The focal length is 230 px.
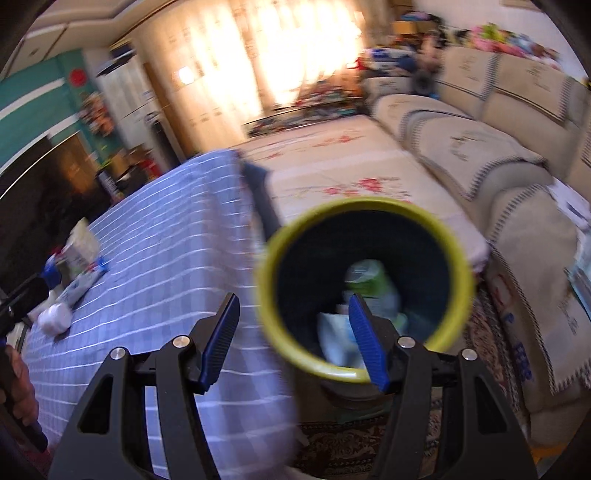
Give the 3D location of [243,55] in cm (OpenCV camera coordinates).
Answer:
(-56.7, -209.6, 187.0)

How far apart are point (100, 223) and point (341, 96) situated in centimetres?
239.2

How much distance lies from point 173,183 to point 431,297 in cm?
46.2

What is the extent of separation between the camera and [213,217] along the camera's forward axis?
0.303 m

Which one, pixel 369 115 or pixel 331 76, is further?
pixel 331 76

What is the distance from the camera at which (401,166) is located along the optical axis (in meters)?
1.169

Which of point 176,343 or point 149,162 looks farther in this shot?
point 149,162

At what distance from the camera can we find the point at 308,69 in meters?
2.025

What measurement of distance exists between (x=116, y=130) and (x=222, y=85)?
4.416 feet

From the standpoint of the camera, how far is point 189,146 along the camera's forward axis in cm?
244.0

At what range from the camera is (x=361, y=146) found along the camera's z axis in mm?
1478

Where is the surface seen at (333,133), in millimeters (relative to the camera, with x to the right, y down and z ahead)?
(342, -934, 1775)

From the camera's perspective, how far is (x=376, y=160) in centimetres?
128.6

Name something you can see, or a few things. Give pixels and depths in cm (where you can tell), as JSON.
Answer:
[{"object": "patterned rug", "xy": [351, 443]}, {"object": "white wad", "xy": [55, 318]}, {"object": "floral floor mat", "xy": [332, 163], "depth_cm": 139.0}, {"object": "white scrap", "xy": [336, 340]}, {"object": "tube", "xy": [81, 284]}, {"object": "carton", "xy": [83, 244]}]

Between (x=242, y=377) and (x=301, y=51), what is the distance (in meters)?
2.803

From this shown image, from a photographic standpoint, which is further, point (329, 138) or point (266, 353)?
point (329, 138)

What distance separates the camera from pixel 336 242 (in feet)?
1.045

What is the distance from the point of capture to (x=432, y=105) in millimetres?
1118
